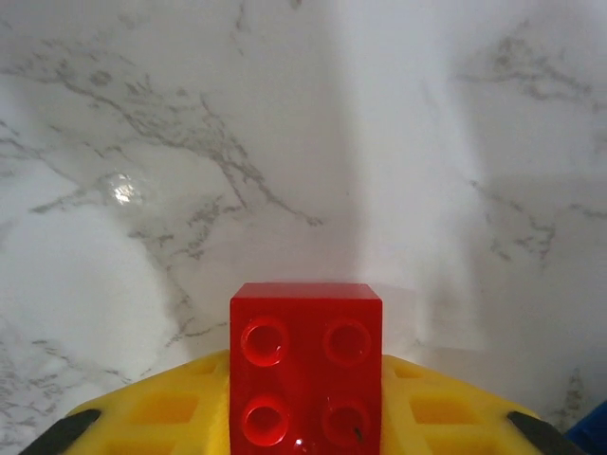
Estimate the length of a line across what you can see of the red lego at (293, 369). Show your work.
Actual size ≈ 3.0 cm
Opposite edges: (230, 369), (380, 369)
Size in pixels = 380 - 230 = 150 px
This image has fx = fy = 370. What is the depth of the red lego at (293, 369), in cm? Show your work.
Distance = focal length * actual size / size in pixels = 370 * 3.0 / 150 = 7.4 cm
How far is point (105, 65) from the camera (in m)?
0.102
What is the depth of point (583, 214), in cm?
9.9
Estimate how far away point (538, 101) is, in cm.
9.9
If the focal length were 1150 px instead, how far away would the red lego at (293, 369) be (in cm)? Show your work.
Distance = focal length * actual size / size in pixels = 1150 * 3.0 / 150 = 23.0 cm
